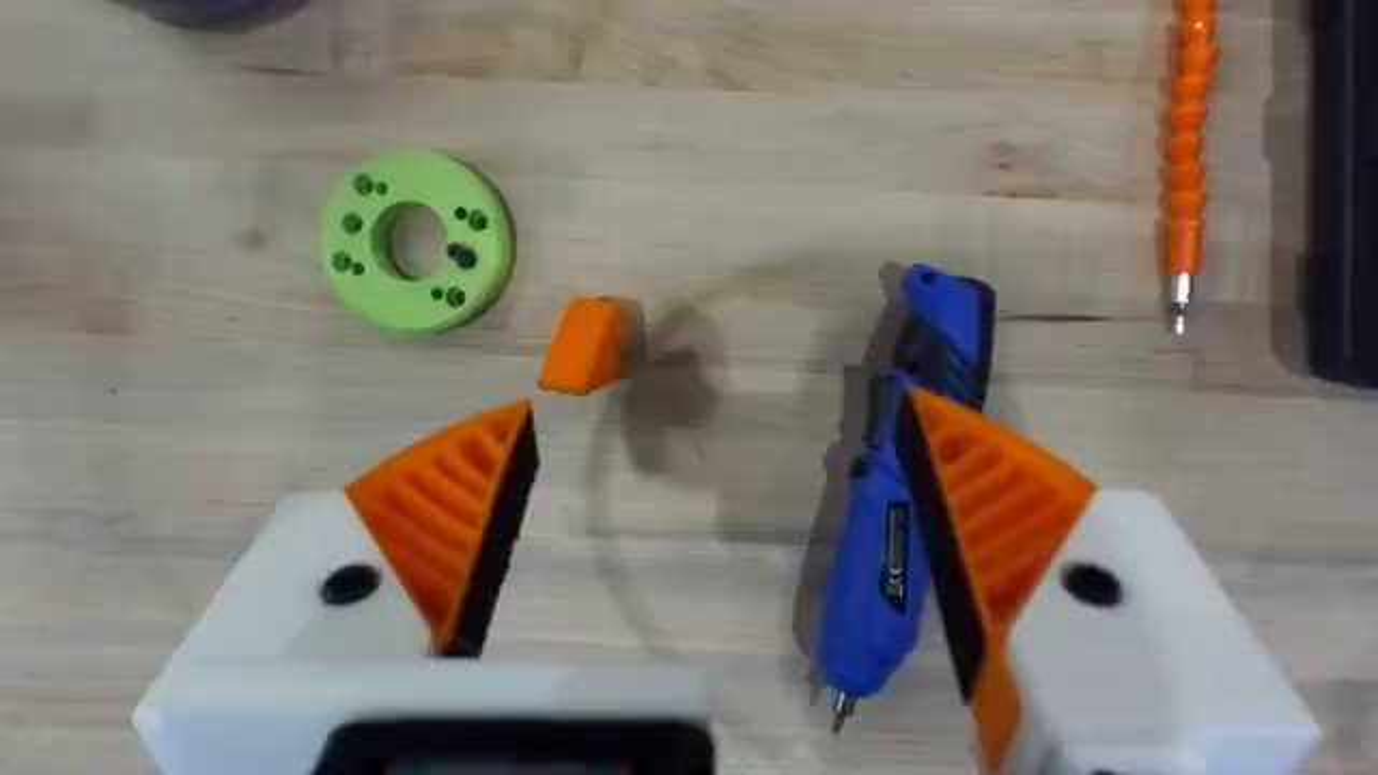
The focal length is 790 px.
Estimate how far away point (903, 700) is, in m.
0.405
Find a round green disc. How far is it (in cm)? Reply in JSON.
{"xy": [403, 179], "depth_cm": 37.5}
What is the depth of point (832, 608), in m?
0.366
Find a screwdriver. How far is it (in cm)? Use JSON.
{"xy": [939, 362], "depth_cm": 35.8}
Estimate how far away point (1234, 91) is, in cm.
38.4
